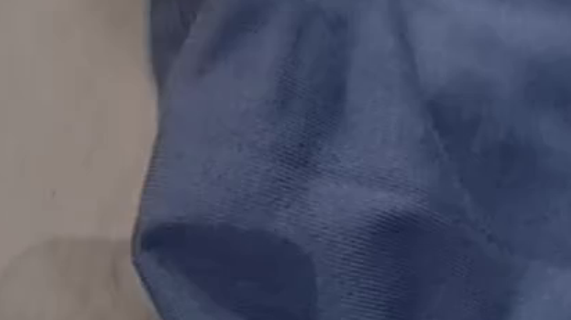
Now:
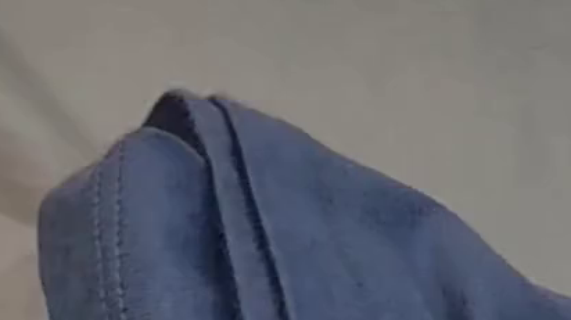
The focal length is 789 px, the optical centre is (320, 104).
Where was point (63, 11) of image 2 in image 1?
out of view
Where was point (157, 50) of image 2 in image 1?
out of view
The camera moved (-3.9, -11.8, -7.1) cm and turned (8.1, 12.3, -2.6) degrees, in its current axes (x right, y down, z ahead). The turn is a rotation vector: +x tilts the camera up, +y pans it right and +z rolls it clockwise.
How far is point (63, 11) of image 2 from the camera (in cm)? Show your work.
Same point in image 1: out of view, so can't triangulate
Depth by eye ≈ 27.5 cm
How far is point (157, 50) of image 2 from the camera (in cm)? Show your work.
Same point in image 1: out of view, so can't triangulate
Depth by eye ≈ 28.1 cm
